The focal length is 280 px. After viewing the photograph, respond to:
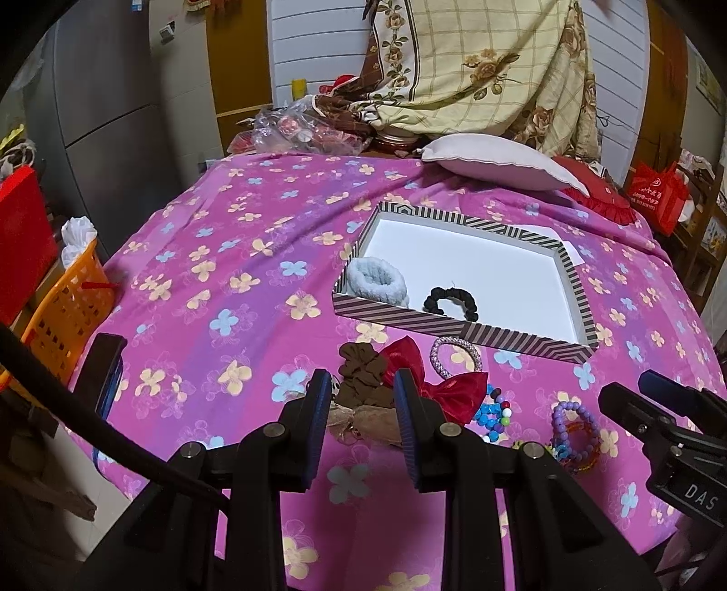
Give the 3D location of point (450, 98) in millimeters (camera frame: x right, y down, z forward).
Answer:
(314, -745, 772)

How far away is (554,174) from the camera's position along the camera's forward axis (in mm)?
479

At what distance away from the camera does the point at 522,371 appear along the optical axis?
0.275m

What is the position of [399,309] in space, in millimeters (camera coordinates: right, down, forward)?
(37, 5, 292)

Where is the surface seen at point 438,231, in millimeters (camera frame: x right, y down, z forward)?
(125, -124, 449)

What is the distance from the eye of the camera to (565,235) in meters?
0.480

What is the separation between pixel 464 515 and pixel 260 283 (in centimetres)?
37.1

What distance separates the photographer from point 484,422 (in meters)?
0.231

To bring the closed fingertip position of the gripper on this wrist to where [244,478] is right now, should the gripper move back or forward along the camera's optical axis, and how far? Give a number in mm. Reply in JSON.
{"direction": "back", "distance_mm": 75}

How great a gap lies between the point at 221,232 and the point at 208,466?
0.501 m

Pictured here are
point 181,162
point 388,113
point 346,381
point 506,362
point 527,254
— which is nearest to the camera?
point 346,381

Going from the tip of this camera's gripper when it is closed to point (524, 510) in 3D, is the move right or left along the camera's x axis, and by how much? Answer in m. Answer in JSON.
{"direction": "right", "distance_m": 0.042}

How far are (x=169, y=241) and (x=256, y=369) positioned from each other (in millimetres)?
387

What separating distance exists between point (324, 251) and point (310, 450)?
1.213ft

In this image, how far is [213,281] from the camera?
365 millimetres

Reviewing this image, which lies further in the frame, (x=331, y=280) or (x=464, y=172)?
(x=464, y=172)

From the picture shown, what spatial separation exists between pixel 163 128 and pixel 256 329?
5.504 ft

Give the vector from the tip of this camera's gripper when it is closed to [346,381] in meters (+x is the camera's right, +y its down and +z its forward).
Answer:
(-0.016, 0.036, 0.122)

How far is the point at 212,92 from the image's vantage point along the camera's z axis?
3.087 ft

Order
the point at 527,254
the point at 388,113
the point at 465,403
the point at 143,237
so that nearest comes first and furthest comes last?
the point at 465,403 < the point at 527,254 < the point at 143,237 < the point at 388,113

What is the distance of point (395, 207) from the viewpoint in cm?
45.2

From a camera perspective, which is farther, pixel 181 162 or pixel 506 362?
pixel 181 162

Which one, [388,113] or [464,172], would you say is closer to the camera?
[464,172]

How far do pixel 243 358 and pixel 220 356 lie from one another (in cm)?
3.7

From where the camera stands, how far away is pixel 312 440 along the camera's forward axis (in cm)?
7.8

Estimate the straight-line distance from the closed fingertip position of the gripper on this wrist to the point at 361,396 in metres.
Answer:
0.119

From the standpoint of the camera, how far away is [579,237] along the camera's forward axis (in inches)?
18.88
